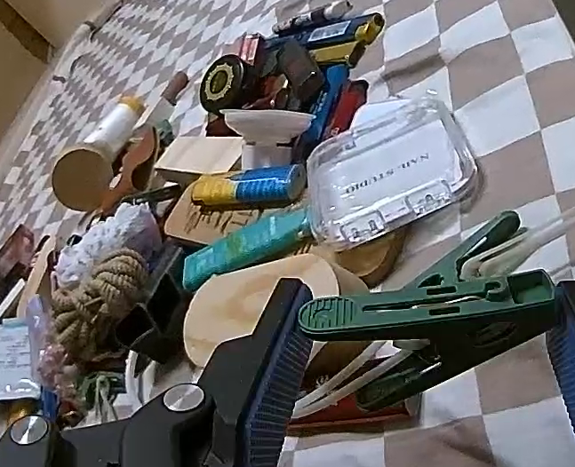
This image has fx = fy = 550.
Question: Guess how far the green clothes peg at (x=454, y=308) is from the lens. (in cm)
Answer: Looks like 10.5 cm.

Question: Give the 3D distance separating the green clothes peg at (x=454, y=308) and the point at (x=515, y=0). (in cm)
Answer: Roughly 23.0 cm in a straight line.

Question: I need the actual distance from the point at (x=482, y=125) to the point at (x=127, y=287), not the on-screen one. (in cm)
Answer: Just about 22.8 cm.

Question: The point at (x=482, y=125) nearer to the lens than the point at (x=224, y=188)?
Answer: yes

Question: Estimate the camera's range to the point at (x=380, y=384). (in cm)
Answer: I'd estimate 12.6 cm.

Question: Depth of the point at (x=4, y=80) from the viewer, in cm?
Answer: 122.3 cm or so.

